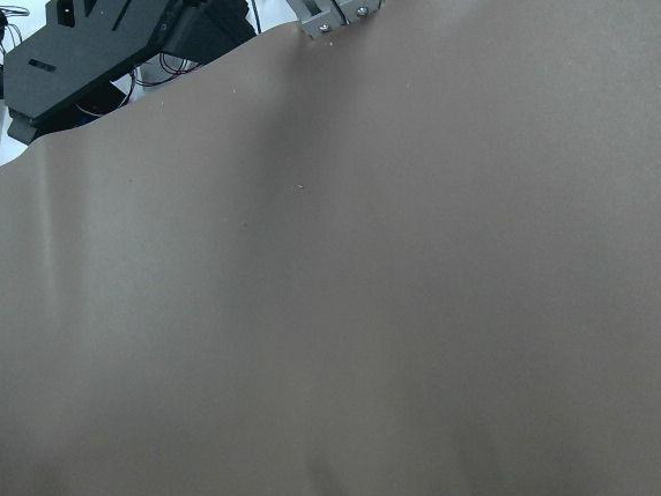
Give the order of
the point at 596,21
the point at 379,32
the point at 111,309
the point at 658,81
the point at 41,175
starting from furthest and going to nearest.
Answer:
the point at 41,175, the point at 111,309, the point at 379,32, the point at 596,21, the point at 658,81

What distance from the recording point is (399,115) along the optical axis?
15.63 inches

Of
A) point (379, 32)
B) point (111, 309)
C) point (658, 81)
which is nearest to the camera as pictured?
point (658, 81)

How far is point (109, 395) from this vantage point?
447mm

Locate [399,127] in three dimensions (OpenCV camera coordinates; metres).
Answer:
(0.051, -0.089, 0.394)

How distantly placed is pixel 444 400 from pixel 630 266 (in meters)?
0.135

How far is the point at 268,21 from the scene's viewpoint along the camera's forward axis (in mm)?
599

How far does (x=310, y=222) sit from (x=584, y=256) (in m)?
0.190

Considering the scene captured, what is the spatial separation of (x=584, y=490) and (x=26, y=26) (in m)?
0.849

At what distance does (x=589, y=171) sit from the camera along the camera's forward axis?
331 millimetres

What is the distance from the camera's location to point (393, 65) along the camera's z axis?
0.409 m

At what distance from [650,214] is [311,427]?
0.251 meters

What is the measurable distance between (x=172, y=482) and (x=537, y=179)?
0.338 m

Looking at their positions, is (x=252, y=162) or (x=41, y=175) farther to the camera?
(x=41, y=175)

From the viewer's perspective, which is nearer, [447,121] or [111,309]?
[447,121]

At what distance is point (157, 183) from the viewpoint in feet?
1.587

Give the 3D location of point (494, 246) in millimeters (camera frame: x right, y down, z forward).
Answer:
(105, -1, 344)

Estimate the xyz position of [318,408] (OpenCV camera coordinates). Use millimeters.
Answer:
(-8, 110, 368)

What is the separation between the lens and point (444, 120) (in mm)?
380

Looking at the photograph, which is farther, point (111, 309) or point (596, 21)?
point (111, 309)

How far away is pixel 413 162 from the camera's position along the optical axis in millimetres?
383

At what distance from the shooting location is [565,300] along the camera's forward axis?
1.047ft

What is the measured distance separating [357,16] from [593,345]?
29.9 cm
